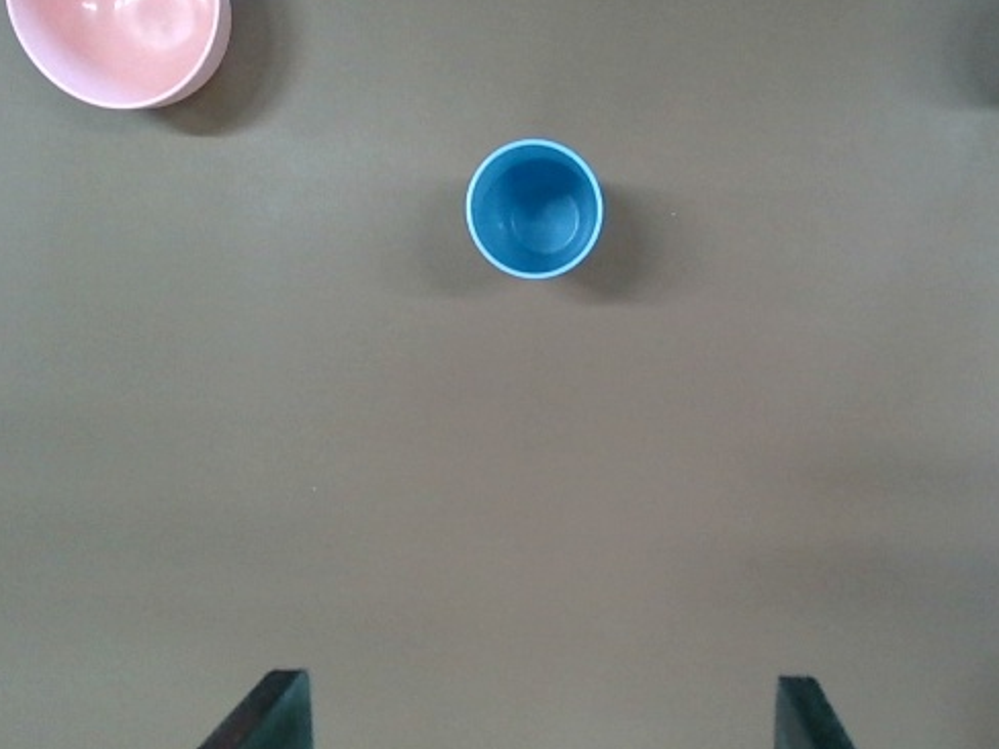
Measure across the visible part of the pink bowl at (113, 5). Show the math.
True size ~ 13.6 cm
Edge pixels: (9, 11), (230, 11)
Apparent size = 230 - 9 = 221 px
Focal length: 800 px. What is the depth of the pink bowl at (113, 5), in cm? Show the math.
Depth = focal length * true size / apparent size = 800 * 13.6 / 221 = 49.2 cm
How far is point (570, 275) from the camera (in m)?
0.57
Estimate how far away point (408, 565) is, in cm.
61.2
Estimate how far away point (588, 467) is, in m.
0.59
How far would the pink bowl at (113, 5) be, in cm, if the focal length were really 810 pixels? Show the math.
Depth = focal length * true size / apparent size = 810 * 13.6 / 221 = 49.8 cm
